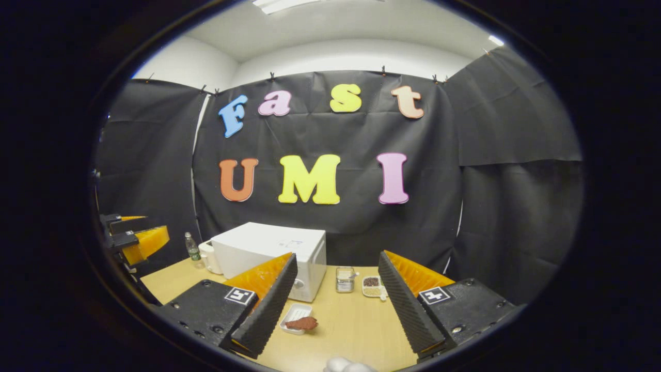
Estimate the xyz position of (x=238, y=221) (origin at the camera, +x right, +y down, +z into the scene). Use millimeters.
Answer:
(-630, 240, 968)

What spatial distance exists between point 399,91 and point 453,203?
0.848 metres

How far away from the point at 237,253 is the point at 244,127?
902mm

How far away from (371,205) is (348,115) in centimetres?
59.9

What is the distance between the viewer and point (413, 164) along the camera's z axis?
82.2 centimetres

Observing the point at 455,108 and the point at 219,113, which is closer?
the point at 455,108

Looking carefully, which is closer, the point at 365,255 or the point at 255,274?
the point at 255,274

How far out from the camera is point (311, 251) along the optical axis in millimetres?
528

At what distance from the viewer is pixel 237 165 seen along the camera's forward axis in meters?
0.956

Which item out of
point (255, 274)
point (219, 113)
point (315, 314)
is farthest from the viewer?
point (219, 113)

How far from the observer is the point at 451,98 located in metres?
0.683

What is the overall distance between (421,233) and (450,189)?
1.115ft

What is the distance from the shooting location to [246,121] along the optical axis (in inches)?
36.48

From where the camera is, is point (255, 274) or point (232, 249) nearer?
point (255, 274)

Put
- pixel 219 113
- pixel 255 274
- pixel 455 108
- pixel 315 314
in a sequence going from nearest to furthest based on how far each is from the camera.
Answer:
pixel 255 274 < pixel 315 314 < pixel 455 108 < pixel 219 113

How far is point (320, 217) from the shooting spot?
3.023 feet

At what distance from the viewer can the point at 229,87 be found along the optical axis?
90.8 cm

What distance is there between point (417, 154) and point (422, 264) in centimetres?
77.7

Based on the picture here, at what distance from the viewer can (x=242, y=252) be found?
486 mm

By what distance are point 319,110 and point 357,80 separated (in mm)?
361

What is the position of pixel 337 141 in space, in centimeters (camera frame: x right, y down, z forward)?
(2.9, -32.0, 91.2)

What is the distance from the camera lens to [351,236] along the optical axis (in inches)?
35.15

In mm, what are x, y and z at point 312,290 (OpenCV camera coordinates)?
(-73, 422, 506)
